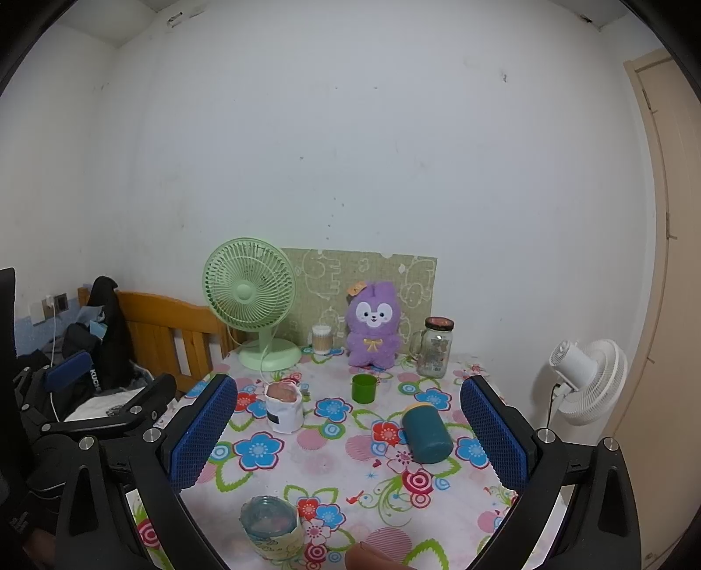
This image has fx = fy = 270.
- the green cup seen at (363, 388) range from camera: 0.523 meters
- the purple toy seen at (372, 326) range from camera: 0.669 meters
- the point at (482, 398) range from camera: 0.089 meters
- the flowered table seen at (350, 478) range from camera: 0.339 meters
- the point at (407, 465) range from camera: 0.363 meters
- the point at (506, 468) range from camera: 0.063 meters
